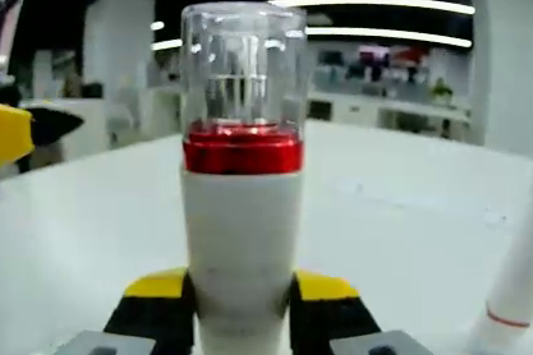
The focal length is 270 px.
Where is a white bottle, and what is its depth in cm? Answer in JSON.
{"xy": [246, 77], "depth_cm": 7.6}
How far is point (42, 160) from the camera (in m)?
1.448
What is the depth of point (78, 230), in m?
0.240
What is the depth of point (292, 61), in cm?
7.9
